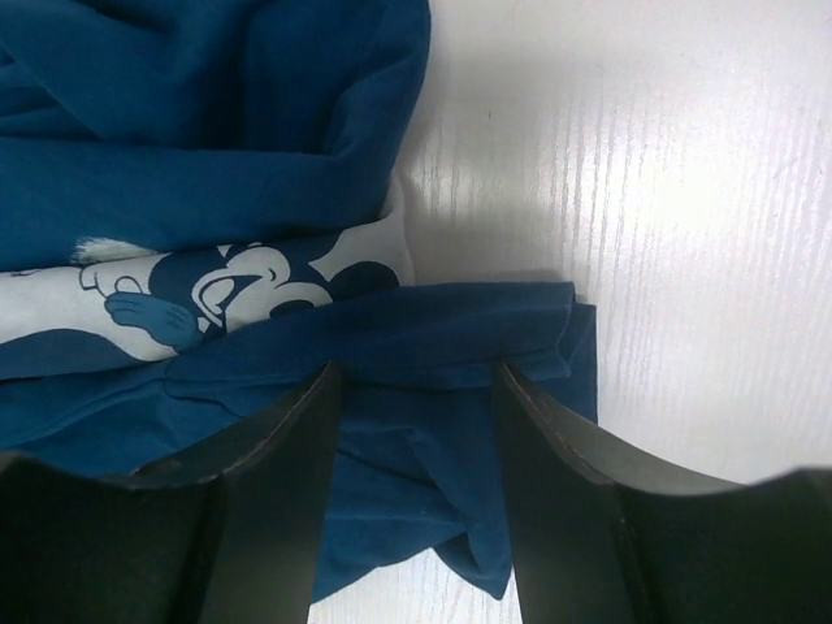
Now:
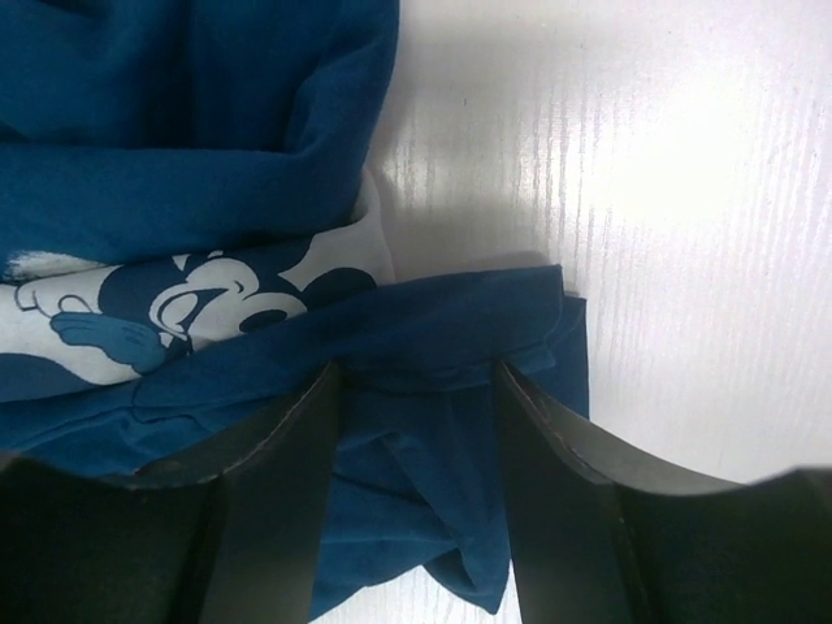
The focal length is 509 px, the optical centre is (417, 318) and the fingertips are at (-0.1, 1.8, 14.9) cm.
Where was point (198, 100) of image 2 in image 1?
[251, 109]
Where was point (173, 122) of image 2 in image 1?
[226, 127]
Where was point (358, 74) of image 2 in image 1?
[390, 87]
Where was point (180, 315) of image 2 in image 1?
[218, 298]
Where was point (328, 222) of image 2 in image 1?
[356, 220]
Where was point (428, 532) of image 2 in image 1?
[439, 514]
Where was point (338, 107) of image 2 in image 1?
[372, 116]
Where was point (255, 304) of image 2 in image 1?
[285, 293]
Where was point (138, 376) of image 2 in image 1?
[176, 354]
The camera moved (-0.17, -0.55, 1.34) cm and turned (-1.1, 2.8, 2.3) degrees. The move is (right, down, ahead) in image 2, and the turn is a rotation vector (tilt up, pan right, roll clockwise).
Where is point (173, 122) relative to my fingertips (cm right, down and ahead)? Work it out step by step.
In image 1: (226, 127)
Lens distortion: small
Corrected for the turn = (226, 127) rotated by (1.1, -2.8, -2.3) degrees = (188, 120)
Parallax in x = 188 - 173 = 15 px
Pixels from centre = 188 - 417 = -229 px
Depth = (focal length * move right - pixels from centre * move ahead) / parallax = (509 * (-0.17) - (-229) * 1.34) / 15 = (-86.53 - (-306.86)) / 15 = 220.33 / 15 = 14.7 cm
Right of the camera = (x - centre x) * depth / focal length = (173 - 417) * 14.7 / 509 = -7.0 cm
Down from the camera = (y - centre y) * depth / focal length = (122 - 318) * 14.7 / 509 = -5.7 cm
From the fingertips = (right, down, depth) - fingertips = (-7.0, -5.7, 14.7) - (-0.1, 1.8, 14.9) = (-6.9, -7.5, -0.2) cm
Is that point where the fingertips would close? no
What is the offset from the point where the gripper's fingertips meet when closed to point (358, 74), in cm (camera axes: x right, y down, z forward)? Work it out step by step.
In image 1: (390, 87)
Lens distortion: small
Corrected for the turn = (390, 87) rotated by (1.1, -2.8, -2.3) degrees = (355, 76)
Parallax in x = 355 - 358 = -3 px, too small to triangulate
Estimated depth ~ 13.2 cm
Right of the camera = (x - centre x) * depth / focal length = (358 - 417) * 13.2 / 509 = -1.5 cm
Down from the camera = (y - centre y) * depth / focal length = (74 - 318) * 13.2 / 509 = -6.3 cm
From the fingertips = (right, down, depth) - fingertips = (-1.5, -6.3, 13.2) - (-0.1, 1.8, 14.9) = (-1.4, -8.1, -1.7) cm
Is that point where the fingertips would close? no
